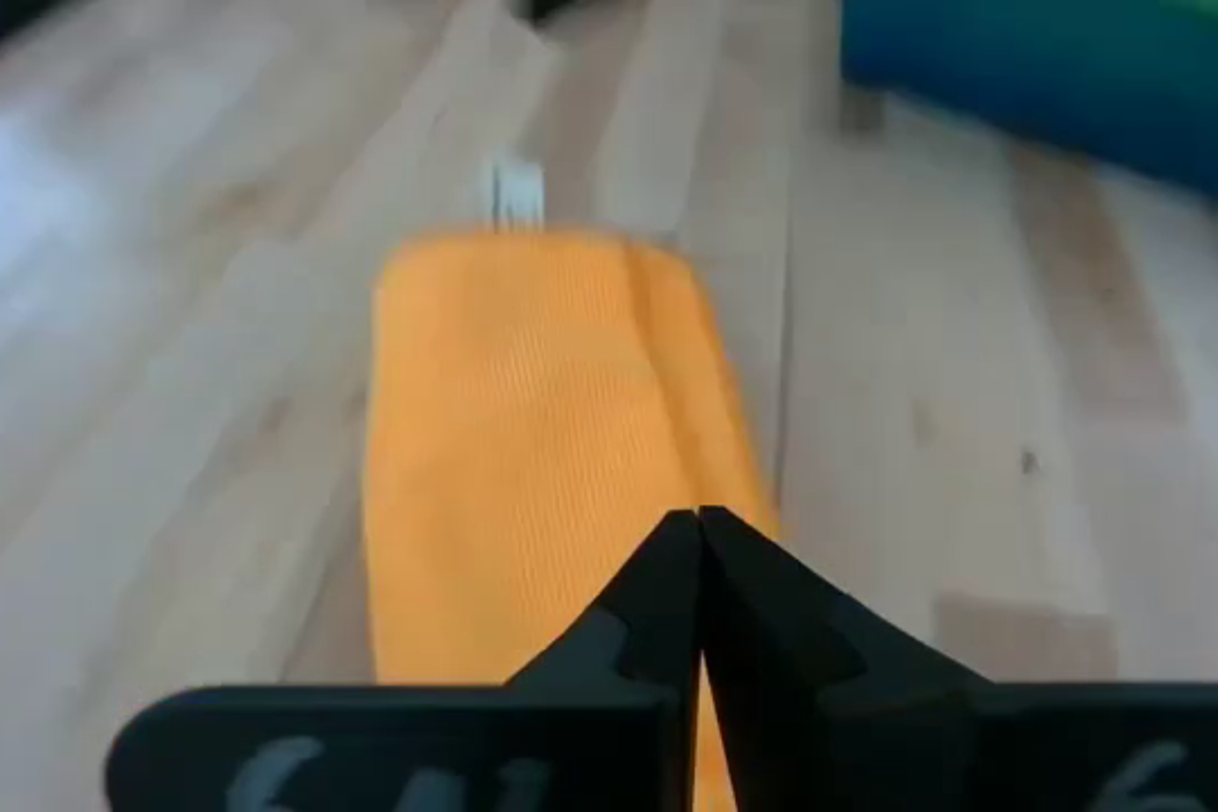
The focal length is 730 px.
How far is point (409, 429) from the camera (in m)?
0.228
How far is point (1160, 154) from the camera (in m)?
0.310
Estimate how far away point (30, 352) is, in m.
0.268
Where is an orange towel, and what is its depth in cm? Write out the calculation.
Location: (555, 420)
Endpoints: (367, 465), (747, 442)
Apparent size = sqrt((747 - 367)^2 + (465 - 442)^2) = 381 px
Physical size: about 11.7 cm
Distance from the camera = focal length * physical size / apparent size = 730 * 11.7 / 381 = 22.4 cm
